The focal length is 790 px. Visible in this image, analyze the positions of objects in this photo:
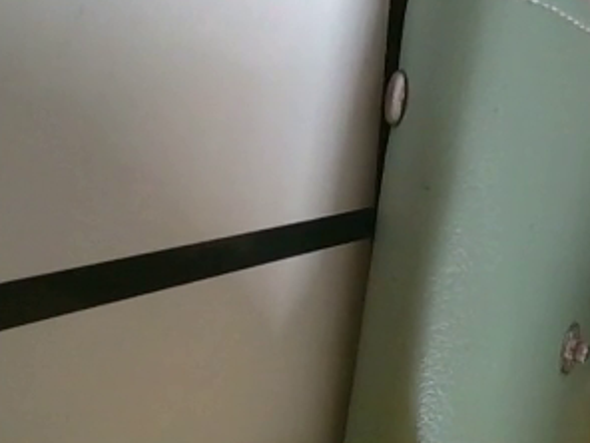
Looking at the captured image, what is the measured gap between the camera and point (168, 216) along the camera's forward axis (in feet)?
0.252

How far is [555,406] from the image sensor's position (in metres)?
0.119

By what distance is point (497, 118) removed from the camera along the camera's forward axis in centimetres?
9.6

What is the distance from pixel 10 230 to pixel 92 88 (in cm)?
1.3

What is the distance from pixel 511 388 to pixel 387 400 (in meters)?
0.021

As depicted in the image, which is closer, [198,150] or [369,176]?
[198,150]

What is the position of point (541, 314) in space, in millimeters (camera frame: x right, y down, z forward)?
(35, 13, 111)

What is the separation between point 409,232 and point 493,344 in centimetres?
2.0

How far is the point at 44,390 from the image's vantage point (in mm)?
70

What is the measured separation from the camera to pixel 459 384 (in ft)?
0.323

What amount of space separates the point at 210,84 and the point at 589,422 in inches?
3.75

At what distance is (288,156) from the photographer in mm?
88

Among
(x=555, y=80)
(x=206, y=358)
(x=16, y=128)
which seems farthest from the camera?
(x=555, y=80)

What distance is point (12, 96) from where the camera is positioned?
0.063m

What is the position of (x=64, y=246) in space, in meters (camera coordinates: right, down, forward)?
(-0.019, 0.002, 0.069)

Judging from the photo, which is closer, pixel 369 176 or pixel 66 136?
pixel 66 136

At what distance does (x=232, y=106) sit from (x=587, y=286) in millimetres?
71

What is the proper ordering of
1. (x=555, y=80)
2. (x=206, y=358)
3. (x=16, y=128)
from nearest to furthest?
1. (x=16, y=128)
2. (x=206, y=358)
3. (x=555, y=80)

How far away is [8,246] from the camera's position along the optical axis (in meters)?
0.065

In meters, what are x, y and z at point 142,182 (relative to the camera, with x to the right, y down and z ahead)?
(-0.014, -0.004, 0.074)

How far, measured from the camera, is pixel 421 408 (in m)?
0.096
